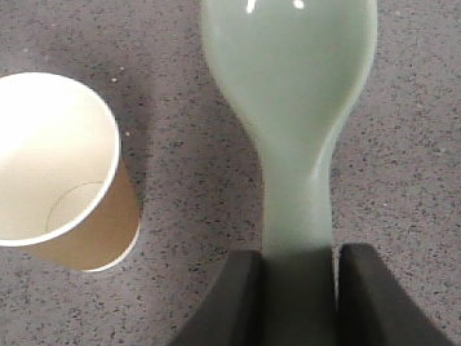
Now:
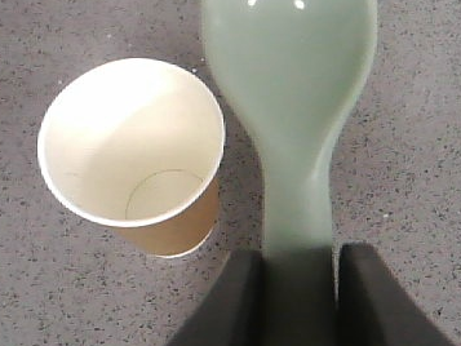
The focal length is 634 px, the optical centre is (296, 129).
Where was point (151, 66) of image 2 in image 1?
[45, 80]
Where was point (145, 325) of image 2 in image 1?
[70, 342]
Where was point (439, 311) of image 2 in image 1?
hidden
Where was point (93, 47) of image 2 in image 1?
[10, 62]
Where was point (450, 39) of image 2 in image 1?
hidden
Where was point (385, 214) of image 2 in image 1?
hidden
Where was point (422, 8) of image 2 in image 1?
hidden
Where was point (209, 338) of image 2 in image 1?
on the gripper
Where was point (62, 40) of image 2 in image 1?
out of view
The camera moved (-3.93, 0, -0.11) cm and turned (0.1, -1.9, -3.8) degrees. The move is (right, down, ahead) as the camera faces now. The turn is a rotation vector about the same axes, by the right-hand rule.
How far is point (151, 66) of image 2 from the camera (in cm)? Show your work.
Same point in image 1: (45, 80)
Lens distortion: small
Corrected for the turn = (45, 80) rotated by (-0.1, 1.9, 3.8) degrees = (73, 66)
Disparity in x = 73 - 151 = -78 px
Pixels from centre = 73 - 296 = -223 px
Depth = (focal length * move right - pixels from centre * move ahead) / disparity = (634 * (-3.93) - (-223) * (-0.11)) / (-78) = (-2491.62 - 24.53) / (-78) = -2516.15 / (-78) = 32.3 cm
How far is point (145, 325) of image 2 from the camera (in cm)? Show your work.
Same point in image 1: (70, 342)
Lens distortion: small
Corrected for the turn = (70, 342) rotated by (-0.1, 1.9, 3.8) degrees = (80, 326)
Disparity in x = 80 - 145 = -65 px
Pixels from centre = 80 - 296 = -216 px
Depth = (focal length * move right - pixels from centre * move ahead) / disparity = (634 * (-3.93) - (-216) * (-0.11)) / (-65) = (-2491.62 - 23.76) / (-65) = -2515.38 / (-65) = 38.7 cm
